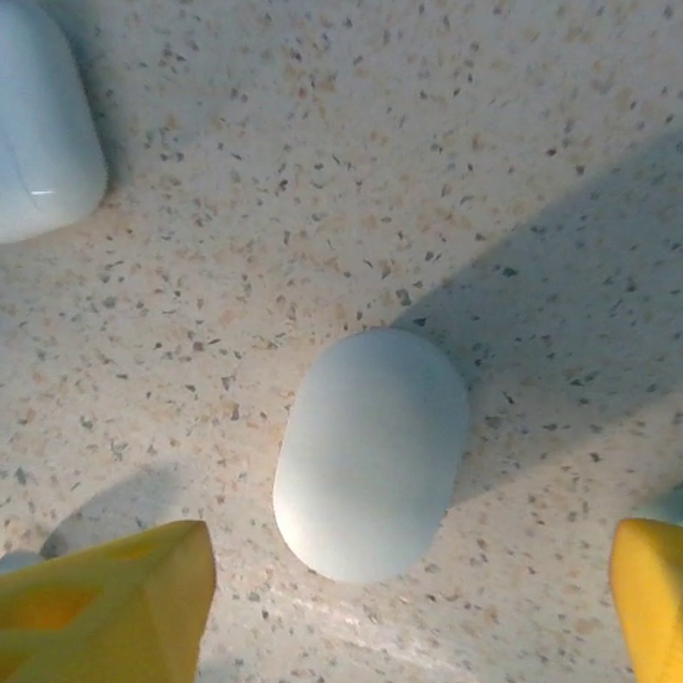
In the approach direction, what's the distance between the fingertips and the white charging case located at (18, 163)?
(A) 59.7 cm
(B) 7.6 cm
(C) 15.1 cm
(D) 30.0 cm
(B) 7.6 cm
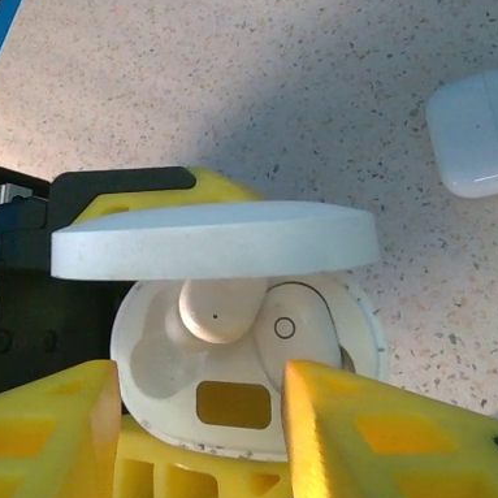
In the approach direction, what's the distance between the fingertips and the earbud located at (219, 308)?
1.6 cm
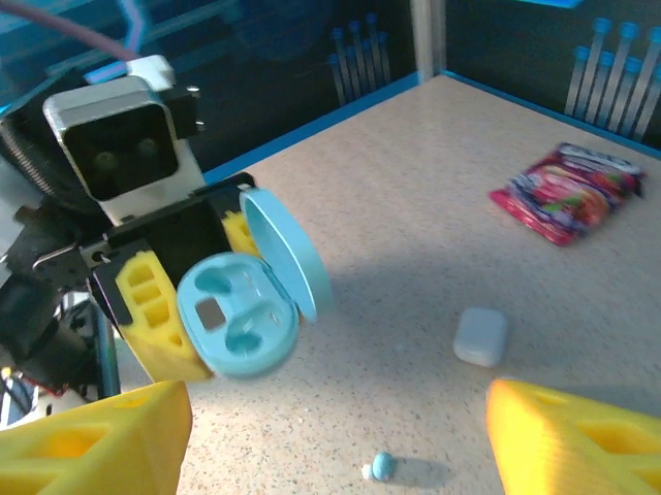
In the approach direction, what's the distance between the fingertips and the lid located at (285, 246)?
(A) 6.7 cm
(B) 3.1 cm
(A) 6.7 cm
